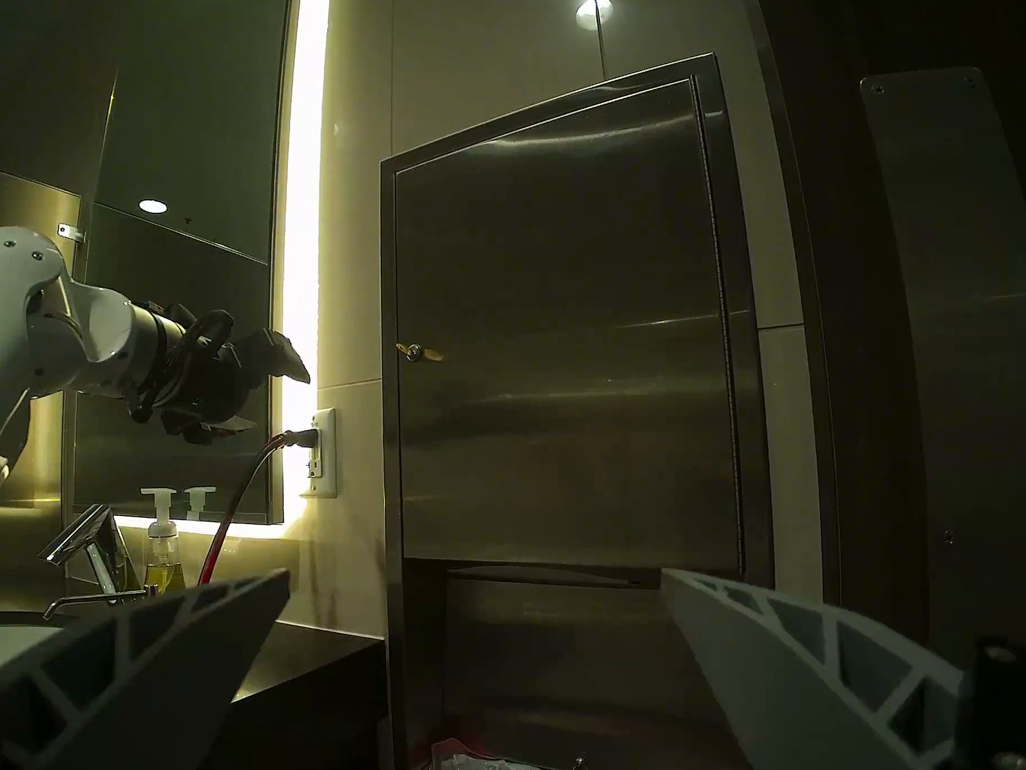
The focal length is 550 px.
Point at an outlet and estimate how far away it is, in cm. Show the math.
Position in the image: (323, 455)
Edges: (320, 410), (320, 497)
Apparent size = 497 - 410 = 87 px
Actual size: about 11.7 cm
Depth = focal length * actual size / apparent size = 550 * 11.7 / 87 = 74.0 cm
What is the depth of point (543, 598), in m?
0.654
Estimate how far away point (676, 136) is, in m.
0.531
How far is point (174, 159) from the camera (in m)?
0.902
